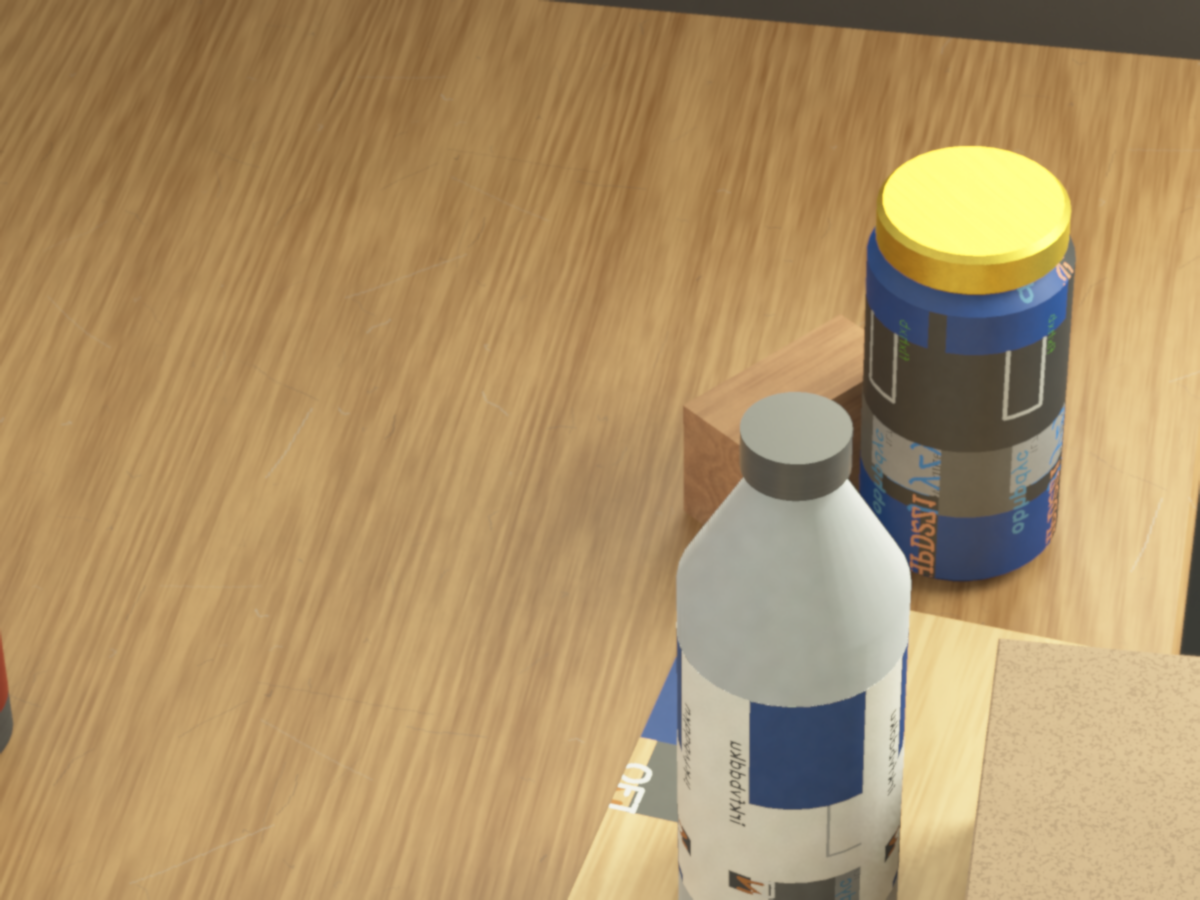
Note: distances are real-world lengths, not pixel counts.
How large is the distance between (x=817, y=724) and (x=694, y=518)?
0.742 ft

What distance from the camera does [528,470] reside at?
55.63 inches

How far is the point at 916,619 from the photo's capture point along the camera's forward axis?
1.35m

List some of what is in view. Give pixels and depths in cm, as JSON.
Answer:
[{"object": "bottle", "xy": [791, 674], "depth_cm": 116.3}]

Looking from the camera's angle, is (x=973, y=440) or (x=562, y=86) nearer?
(x=973, y=440)

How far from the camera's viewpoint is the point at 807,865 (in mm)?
1210

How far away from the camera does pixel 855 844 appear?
1.21 m

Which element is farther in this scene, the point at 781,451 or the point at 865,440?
the point at 865,440

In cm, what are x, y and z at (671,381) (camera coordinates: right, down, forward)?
(2.4, -2.3, 144.7)

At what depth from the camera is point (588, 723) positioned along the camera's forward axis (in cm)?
132.1

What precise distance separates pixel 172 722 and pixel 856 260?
0.32 metres

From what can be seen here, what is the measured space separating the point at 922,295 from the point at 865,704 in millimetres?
167

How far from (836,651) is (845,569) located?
0.02m

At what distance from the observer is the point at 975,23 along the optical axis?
1592mm

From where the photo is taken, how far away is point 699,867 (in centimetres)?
123.0

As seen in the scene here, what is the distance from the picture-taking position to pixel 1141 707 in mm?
1216

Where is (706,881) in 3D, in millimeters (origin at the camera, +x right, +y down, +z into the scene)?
(30, 123, 1230)

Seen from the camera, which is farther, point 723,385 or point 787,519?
point 723,385
